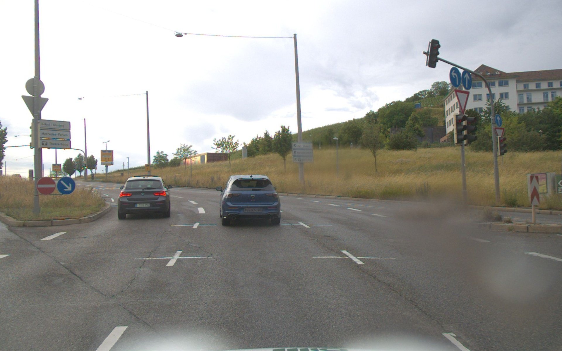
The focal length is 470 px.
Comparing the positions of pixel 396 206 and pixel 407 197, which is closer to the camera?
pixel 396 206

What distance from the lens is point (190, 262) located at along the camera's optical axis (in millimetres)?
8449

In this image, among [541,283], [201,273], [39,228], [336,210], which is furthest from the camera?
[336,210]

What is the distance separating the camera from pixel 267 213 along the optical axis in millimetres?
13115

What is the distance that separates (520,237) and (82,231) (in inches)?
444

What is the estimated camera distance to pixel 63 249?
10.1m

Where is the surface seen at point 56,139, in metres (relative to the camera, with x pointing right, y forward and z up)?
(-12.87, 26.49, 1.77)

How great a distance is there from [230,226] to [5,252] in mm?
5622

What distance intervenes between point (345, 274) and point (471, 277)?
1.81 meters

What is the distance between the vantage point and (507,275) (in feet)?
22.7

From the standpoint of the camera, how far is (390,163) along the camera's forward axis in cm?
5269

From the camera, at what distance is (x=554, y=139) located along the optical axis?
78437 millimetres

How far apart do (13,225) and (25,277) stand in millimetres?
8457

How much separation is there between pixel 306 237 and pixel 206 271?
13.2ft

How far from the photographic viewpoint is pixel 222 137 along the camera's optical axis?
6420 centimetres

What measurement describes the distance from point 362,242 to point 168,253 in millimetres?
4253

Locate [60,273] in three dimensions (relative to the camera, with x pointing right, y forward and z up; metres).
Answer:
(-3.72, 7.79, -1.58)

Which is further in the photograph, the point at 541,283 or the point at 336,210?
the point at 336,210

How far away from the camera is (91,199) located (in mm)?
21876

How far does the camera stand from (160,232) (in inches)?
497

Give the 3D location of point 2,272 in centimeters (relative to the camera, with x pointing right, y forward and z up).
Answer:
(-465, 776, -156)

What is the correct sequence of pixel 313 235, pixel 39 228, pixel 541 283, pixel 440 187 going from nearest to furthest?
pixel 541 283 < pixel 313 235 < pixel 39 228 < pixel 440 187

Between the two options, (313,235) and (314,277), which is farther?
(313,235)
